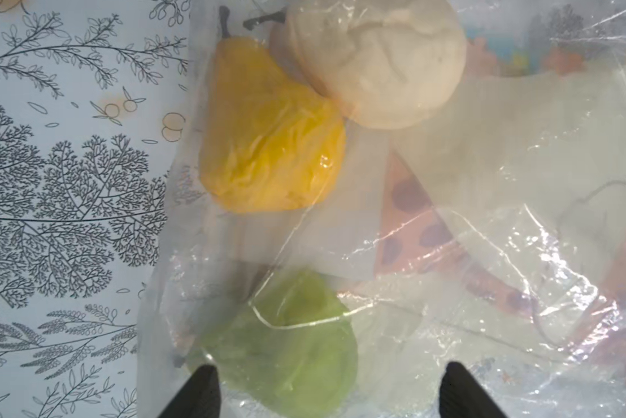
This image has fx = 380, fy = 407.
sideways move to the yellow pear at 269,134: 24 mm left.
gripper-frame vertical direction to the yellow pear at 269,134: Up.
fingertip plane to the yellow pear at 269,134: 93 mm.
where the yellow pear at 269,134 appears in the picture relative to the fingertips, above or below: Above.
